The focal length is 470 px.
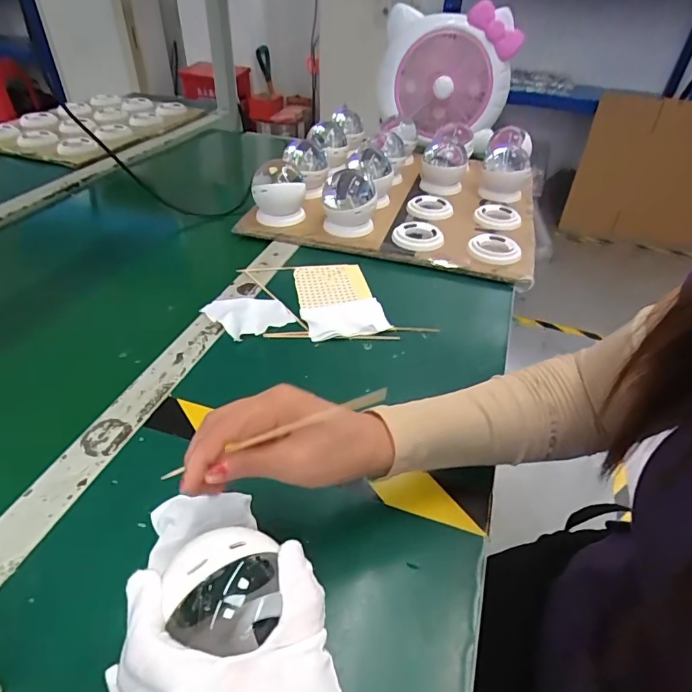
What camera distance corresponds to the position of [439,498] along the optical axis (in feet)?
1.171

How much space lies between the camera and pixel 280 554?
25.4 centimetres

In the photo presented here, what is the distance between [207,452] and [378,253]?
0.445 m

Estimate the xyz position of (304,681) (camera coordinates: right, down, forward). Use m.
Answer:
(-0.019, 0.155, 0.216)

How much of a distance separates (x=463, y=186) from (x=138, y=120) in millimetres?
881

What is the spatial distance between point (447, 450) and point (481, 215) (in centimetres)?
53.2

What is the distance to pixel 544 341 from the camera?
186.9 centimetres

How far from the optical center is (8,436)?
823mm

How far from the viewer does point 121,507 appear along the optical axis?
0.346m

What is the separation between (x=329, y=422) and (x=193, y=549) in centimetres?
10.0

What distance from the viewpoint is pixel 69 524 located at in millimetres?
335

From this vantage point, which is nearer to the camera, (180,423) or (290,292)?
(180,423)

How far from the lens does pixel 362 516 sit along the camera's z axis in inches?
14.28

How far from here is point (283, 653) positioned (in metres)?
0.221

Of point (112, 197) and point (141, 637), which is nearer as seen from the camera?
point (141, 637)

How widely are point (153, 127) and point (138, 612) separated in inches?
48.84

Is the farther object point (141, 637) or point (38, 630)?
point (38, 630)

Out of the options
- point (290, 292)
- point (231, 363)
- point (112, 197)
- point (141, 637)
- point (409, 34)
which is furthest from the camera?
point (409, 34)

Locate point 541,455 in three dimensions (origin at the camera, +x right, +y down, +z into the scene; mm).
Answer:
(151, 85, 362)

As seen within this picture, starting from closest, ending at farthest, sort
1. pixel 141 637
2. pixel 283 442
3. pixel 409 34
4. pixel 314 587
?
pixel 141 637 < pixel 314 587 < pixel 283 442 < pixel 409 34

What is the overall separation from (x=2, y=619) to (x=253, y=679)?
18.5cm

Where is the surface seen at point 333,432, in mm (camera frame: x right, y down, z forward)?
(-7, 50, 272)

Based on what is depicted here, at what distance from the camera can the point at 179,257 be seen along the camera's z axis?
87.9 centimetres
